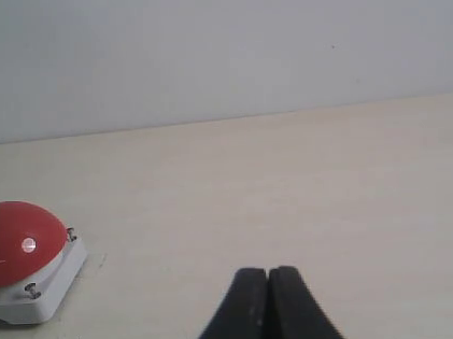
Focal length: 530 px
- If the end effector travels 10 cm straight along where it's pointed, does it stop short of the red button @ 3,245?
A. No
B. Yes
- B.
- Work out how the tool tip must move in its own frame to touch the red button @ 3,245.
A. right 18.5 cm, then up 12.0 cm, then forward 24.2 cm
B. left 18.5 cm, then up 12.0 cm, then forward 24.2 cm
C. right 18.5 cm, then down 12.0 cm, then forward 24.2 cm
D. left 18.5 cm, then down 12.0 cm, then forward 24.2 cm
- D.
